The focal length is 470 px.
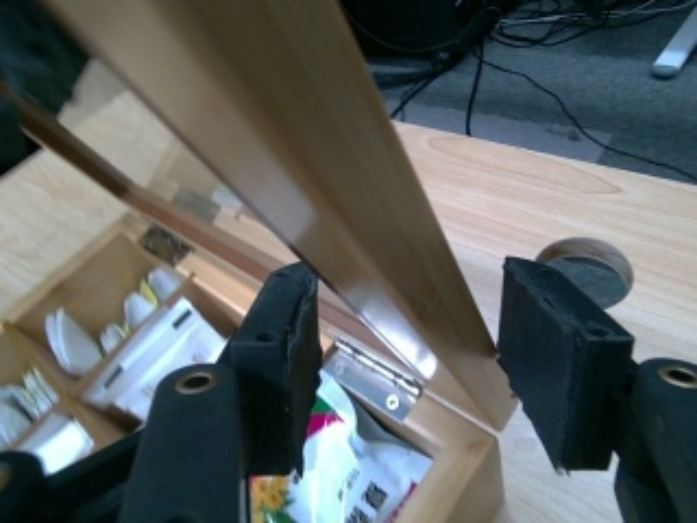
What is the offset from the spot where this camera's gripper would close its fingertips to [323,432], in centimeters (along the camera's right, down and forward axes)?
(-2.3, 5.2, 5.6)

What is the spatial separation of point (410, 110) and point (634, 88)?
661mm

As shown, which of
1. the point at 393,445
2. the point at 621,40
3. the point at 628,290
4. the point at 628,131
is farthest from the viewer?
the point at 621,40

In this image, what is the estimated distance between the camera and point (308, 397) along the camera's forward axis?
0.265 ft

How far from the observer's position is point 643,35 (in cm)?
144.9

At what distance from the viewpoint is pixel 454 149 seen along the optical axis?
34.1 cm

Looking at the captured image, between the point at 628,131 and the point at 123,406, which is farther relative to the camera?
the point at 628,131

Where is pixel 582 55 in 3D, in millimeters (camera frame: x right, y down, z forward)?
(750, -660, 1473)

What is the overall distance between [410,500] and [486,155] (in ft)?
0.83

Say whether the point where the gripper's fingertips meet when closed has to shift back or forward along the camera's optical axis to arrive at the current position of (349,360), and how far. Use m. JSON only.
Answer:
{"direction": "forward", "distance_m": 0.058}

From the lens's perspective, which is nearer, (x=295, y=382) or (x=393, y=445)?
(x=295, y=382)

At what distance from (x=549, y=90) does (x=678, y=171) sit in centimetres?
47.9

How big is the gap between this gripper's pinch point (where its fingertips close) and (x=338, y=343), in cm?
6.8

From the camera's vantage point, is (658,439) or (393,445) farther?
(393,445)

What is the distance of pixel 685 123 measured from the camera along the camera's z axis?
1.17 meters

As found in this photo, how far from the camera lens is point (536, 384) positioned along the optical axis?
0.265 feet

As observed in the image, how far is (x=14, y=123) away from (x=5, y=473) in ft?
0.56

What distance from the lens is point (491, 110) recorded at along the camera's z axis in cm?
143.3

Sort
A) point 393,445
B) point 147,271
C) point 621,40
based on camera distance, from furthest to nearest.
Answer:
point 621,40 > point 147,271 > point 393,445

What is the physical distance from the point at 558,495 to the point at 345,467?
0.311 feet

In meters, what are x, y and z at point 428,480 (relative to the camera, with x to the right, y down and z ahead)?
(0.023, 0.063, 0.135)

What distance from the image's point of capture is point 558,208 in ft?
0.92

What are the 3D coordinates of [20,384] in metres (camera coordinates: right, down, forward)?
(-0.166, 0.062, 0.245)

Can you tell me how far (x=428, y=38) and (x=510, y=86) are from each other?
325mm

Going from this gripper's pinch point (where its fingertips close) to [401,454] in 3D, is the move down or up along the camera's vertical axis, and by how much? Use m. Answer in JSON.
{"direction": "down", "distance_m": 0.056}

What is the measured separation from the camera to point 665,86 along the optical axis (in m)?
1.28

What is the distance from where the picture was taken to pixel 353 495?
0.507ft
